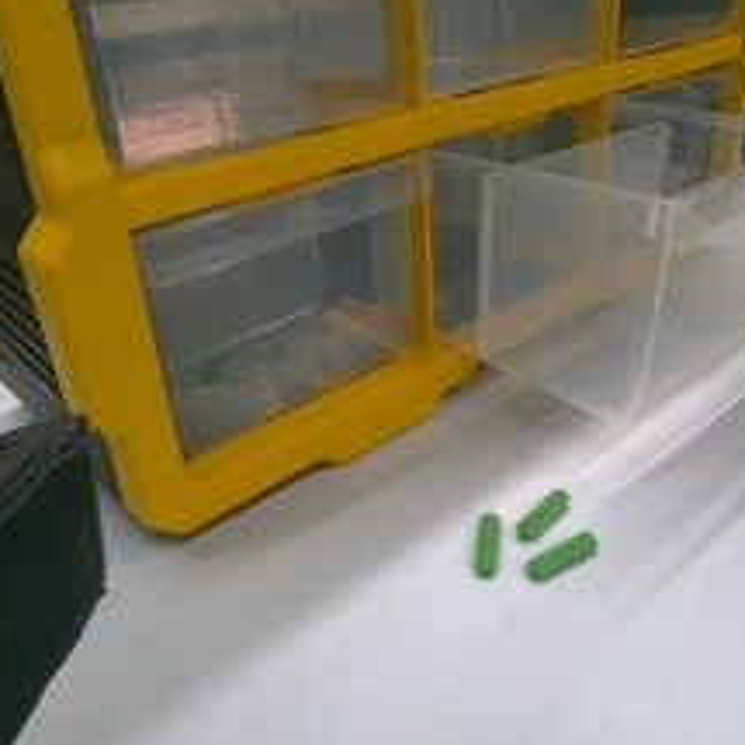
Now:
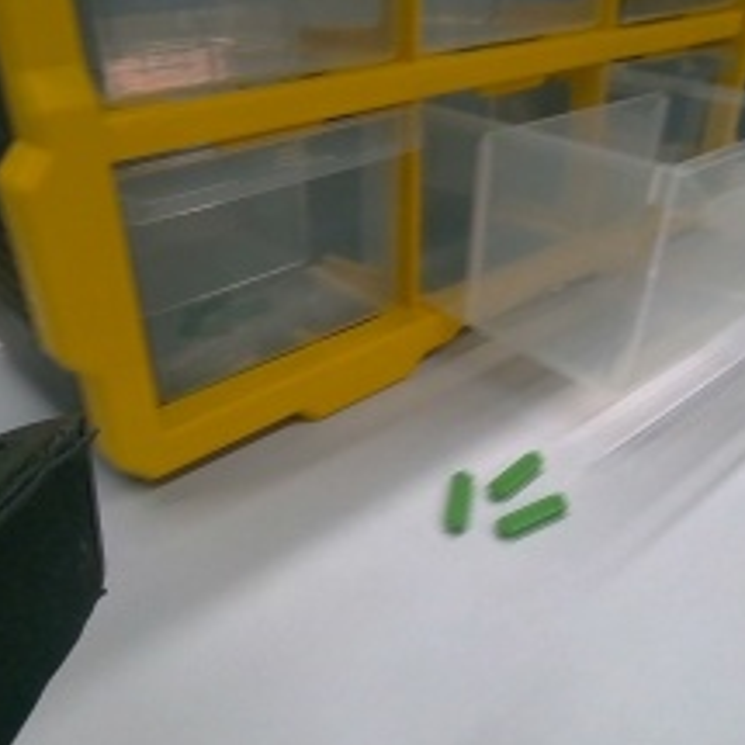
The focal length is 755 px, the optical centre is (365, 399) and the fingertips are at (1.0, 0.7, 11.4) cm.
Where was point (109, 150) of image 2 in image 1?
[126, 218]
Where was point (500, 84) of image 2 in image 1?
[505, 124]
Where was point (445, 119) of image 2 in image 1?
[452, 162]
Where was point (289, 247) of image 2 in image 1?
[304, 293]
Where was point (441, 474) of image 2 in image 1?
[468, 516]
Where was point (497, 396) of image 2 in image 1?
[515, 433]
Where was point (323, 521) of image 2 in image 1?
[353, 570]
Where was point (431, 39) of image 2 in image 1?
[435, 84]
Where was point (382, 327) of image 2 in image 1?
[402, 368]
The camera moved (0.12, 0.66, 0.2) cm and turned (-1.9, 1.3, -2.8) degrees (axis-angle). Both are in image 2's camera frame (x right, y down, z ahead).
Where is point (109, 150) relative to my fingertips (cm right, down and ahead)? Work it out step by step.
Same point in image 1: (126, 218)
Lens distortion: small
Corrected for the turn = (126, 218) rotated by (1.9, -1.3, 2.8) degrees = (115, 178)
Parallax in y = 178 - 150 = 28 px
Pixels from centre = 178 - 399 = -221 px
Depth = (focal length · move down - pixels from centre · move ahead) / parallax = (755 · 0.66 - (-221) · 0.2) / 28 = (498.3 - (-44.2)) / 28 = 542.5 / 28 = 19.4 cm
Right of the camera = (x - centre x) · depth / focal length = (109 - 365) · 19.4 / 755 = -6.6 cm
Down from the camera = (y - centre y) · depth / focal length = (150 - 399) · 19.4 / 755 = -6.4 cm
From the fingertips = (right, down, depth) - fingertips = (-6.6, -6.4, 19.4) - (1.0, 0.7, 11.4) = (-7.6, -7.1, 8.0) cm
Between the fingers? no
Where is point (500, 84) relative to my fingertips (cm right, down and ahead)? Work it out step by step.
Same point in image 1: (505, 124)
Lens distortion: small
Corrected for the turn = (505, 124) rotated by (1.9, -1.3, 2.8) degrees = (503, 103)
Parallax in y = 103 - 84 = 19 px
Pixels from centre = 103 - 399 = -296 px
Depth = (focal length · move down - pixels from centre · move ahead) / parallax = (755 · 0.66 - (-296) · 0.2) / 19 = (498.3 - (-59.2)) / 19 = 557.5 / 19 = 29.3 cm
Right of the camera = (x - centre x) · depth / focal length = (500 - 365) · 29.3 / 755 = 5.2 cm
Down from the camera = (y - centre y) · depth / focal length = (84 - 399) · 29.3 / 755 = -12.2 cm
From the fingertips = (right, down, depth) - fingertips = (5.2, -12.2, 29.3) - (1.0, 0.7, 11.4) = (4.2, -12.9, 17.9) cm
Between the fingers? no
